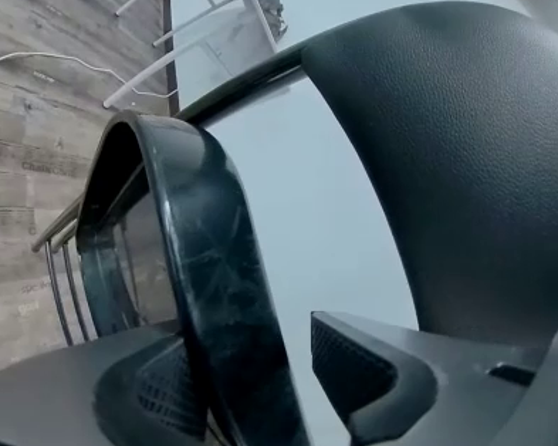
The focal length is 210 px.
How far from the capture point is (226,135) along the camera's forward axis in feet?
3.57

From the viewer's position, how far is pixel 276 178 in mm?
1042

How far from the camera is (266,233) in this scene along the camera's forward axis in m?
1.06

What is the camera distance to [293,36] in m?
0.99

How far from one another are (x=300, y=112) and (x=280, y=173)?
13.05 inches

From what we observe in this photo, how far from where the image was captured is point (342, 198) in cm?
97.9

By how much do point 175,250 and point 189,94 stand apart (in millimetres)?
1463

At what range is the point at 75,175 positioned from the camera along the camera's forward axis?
1.899 feet

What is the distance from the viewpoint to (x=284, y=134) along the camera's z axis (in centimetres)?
102.5

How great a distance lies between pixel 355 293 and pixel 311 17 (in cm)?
154.8

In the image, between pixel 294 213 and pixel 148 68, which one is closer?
pixel 148 68

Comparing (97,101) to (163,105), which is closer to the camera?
(97,101)

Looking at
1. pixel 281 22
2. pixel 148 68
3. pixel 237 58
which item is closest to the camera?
pixel 148 68

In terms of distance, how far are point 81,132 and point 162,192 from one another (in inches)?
38.06

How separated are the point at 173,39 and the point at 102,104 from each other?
968 millimetres

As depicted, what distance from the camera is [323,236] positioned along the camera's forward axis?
1004 mm

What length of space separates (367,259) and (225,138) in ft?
3.12

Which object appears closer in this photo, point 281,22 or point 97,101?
point 97,101

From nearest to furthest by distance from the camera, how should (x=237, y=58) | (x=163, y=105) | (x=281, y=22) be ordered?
(x=237, y=58) < (x=281, y=22) < (x=163, y=105)

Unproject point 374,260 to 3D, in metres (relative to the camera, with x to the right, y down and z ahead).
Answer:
(0.443, 0.177, 0.957)

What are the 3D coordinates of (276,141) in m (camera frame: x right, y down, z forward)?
(-0.012, -0.411, 1.034)

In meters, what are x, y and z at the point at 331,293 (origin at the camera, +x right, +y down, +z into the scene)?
(0.253, 0.339, 1.002)

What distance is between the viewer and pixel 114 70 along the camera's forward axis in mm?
771
